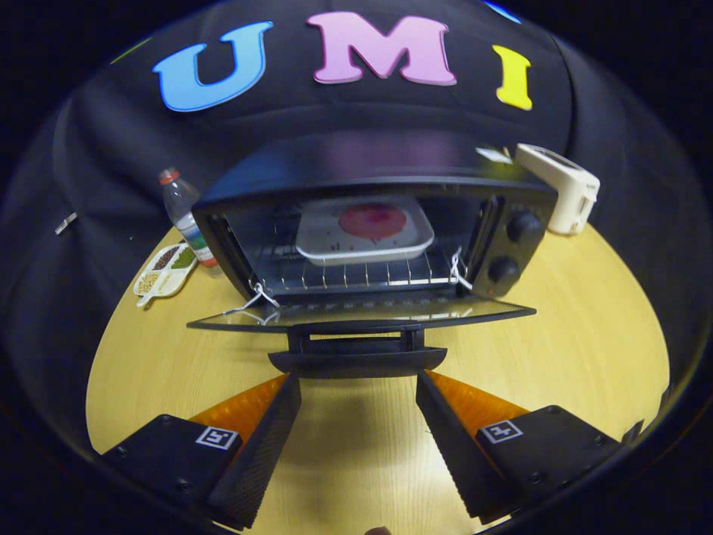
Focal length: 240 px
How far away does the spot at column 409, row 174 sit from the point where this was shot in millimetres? approximately 158 millimeters
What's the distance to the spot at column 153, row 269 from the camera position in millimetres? approximately 424 millimeters
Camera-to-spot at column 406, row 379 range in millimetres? approximately 235 millimeters
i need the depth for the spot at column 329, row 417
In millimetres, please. approximately 209 millimeters
